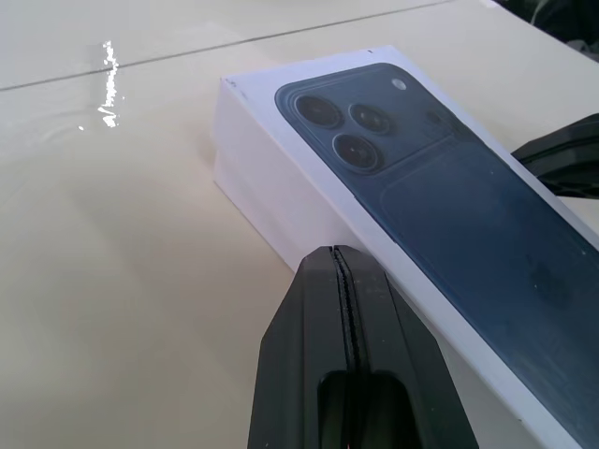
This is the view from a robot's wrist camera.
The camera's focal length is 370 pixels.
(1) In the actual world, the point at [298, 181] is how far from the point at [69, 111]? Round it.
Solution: 4 in
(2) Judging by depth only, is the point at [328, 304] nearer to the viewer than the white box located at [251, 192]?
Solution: yes
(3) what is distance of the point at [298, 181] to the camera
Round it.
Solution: 4 in
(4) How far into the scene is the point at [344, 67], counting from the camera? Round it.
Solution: 6 in
